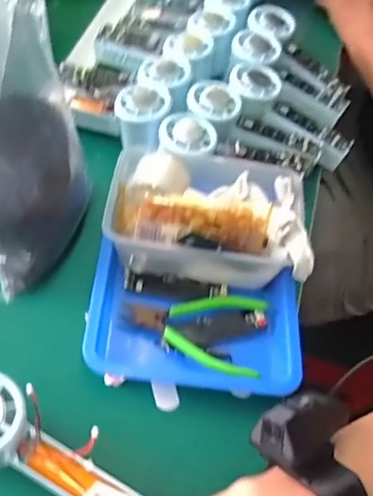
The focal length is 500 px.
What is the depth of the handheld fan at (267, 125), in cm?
53.0
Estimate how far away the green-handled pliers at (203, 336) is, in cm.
42.0
